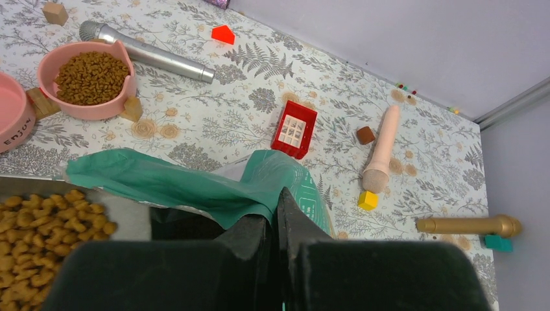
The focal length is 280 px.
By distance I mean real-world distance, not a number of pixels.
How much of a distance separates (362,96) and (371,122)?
71 millimetres

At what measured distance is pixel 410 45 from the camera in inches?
25.07

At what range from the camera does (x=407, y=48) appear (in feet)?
2.12

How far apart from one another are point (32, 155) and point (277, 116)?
0.40 metres

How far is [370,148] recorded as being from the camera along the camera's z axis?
0.60m

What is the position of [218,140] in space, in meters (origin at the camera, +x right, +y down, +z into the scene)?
(-0.106, -0.032, 0.502)

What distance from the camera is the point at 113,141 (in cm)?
44.9

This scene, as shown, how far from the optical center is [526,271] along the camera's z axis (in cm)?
54.7

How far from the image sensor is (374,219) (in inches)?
20.80

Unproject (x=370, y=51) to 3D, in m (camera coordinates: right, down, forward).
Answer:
(0.224, -0.260, 0.678)

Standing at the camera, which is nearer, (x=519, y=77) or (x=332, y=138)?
(x=332, y=138)

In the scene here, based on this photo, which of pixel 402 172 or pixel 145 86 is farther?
pixel 402 172

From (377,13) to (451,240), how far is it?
1.617 feet

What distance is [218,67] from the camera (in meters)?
0.57

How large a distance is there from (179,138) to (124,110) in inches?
3.83

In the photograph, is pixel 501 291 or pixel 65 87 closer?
pixel 65 87

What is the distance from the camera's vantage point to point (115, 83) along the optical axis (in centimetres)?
44.5
